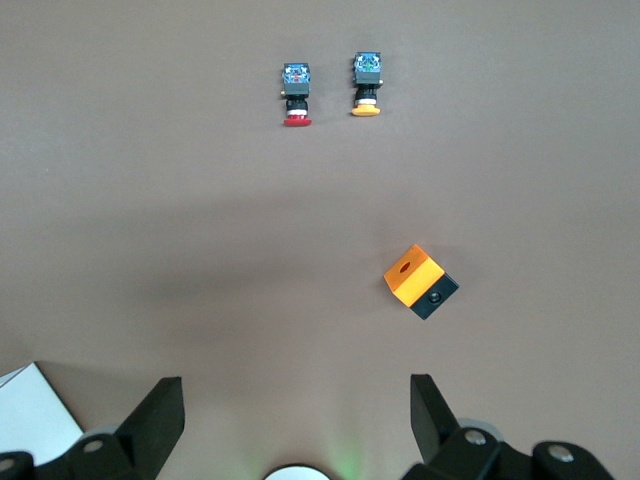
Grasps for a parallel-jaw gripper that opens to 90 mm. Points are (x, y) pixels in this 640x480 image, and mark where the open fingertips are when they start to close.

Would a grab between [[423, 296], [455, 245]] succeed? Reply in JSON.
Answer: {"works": false, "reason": "finger_hits_object"}

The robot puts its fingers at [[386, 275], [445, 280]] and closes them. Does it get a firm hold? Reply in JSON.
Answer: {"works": false, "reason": "finger_hits_object"}

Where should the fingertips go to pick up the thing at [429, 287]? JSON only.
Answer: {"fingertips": [[404, 306], [437, 257]]}

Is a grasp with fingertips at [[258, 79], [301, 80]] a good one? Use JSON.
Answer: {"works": false, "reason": "finger_hits_object"}

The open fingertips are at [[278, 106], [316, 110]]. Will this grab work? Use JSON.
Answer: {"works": true}

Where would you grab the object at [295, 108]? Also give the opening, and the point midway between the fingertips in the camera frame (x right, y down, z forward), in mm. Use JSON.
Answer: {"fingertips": [[275, 96], [316, 96]], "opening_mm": 57, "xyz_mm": [-36, -201, 534]}

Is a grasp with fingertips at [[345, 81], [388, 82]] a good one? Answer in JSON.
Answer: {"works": true}

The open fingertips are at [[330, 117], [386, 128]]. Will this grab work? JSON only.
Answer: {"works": false, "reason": "slips"}

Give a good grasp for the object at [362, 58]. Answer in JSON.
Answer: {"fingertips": [[345, 85], [387, 86]]}

